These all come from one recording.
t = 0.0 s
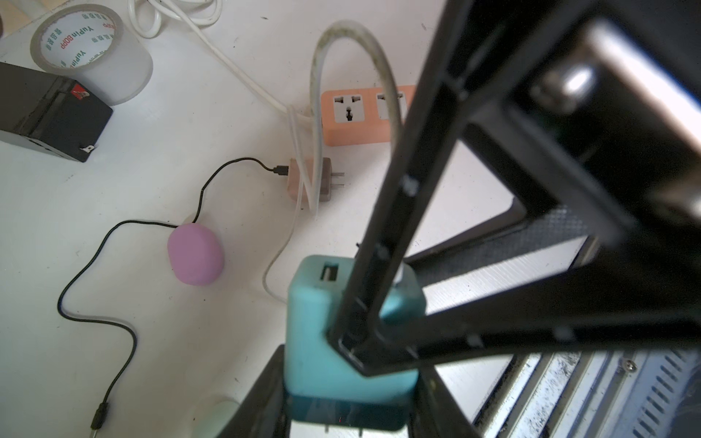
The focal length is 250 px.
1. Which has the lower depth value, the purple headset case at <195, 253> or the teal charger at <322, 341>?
The teal charger.
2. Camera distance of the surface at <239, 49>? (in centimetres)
Roughly 32.8 centimeters.
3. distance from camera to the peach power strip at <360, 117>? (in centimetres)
Roughly 26.9 centimeters.
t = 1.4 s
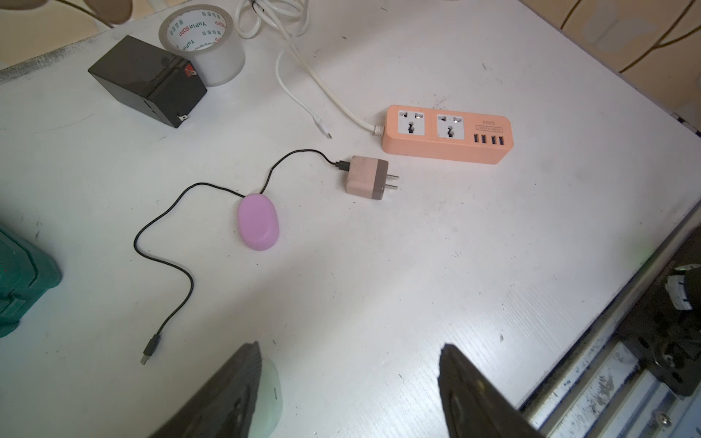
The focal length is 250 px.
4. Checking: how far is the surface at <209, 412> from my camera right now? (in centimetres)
Roughly 6.4 centimeters.
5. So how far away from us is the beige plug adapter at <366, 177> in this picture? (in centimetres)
Roughly 28.3 centimeters.
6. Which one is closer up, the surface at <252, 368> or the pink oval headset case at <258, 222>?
The surface at <252, 368>.
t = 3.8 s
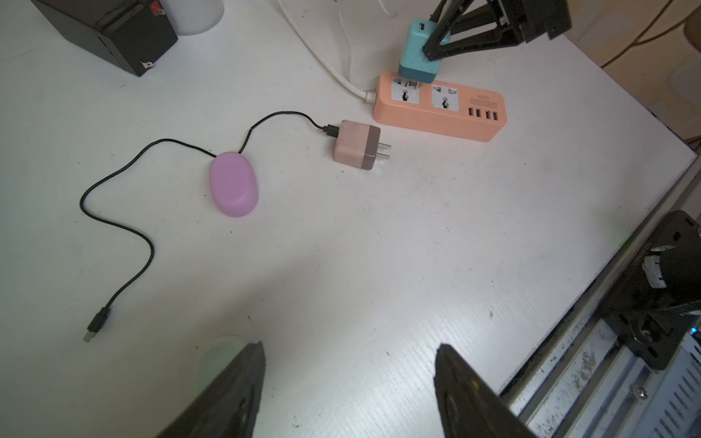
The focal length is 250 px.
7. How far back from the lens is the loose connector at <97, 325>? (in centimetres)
Roughly 19.7 centimeters.
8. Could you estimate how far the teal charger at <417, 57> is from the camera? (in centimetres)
Roughly 25.9 centimeters.
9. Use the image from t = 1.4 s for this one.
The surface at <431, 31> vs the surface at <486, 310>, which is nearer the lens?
The surface at <486, 310>.
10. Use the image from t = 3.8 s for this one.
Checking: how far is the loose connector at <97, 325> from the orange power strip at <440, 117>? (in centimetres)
Roughly 37.4 centimeters.
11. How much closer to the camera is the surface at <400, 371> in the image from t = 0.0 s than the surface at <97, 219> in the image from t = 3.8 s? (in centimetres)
15.9 centimeters.
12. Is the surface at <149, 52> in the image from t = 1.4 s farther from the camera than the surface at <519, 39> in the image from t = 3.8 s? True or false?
True.
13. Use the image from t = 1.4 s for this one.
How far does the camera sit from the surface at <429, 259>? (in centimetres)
Roughly 27.9 centimeters.
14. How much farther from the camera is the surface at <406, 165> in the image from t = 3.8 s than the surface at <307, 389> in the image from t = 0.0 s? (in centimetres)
21.4 centimeters.
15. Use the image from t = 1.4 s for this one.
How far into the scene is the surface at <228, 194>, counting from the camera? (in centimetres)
Roughly 29.8 centimeters.
